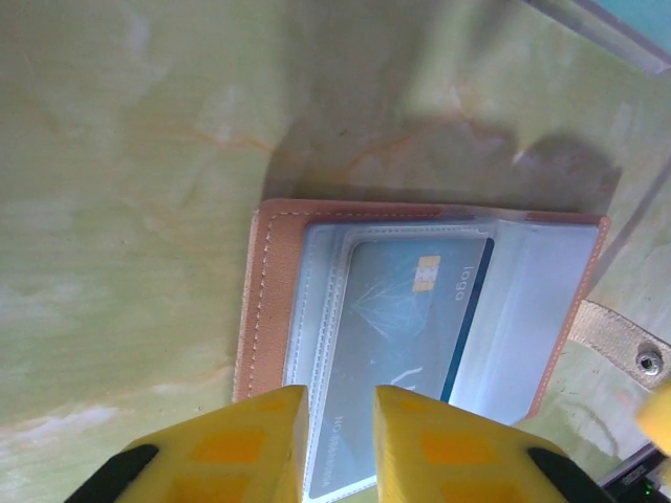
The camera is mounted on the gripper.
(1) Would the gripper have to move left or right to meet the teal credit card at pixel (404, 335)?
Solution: Right!
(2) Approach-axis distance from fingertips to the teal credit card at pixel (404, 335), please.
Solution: 26 mm along the approach axis.
